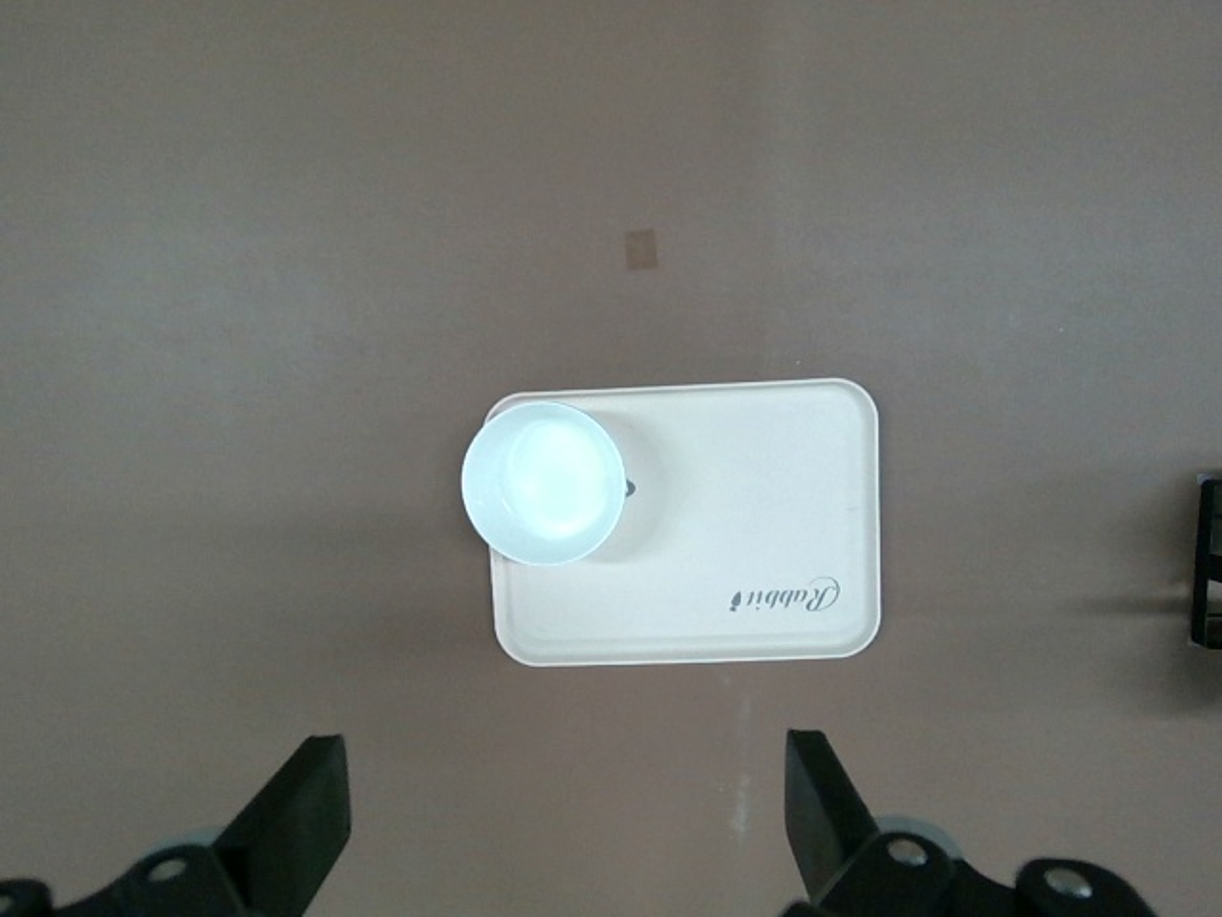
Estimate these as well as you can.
Q1. need width of the white bowl seen at (545,482)
[centimeters] Leave out the unit.
A1. 12.0

Q2. Quick one: depth of the white bowl seen at (545,482) in centimeters? Leave out the unit.
A2. 57.4

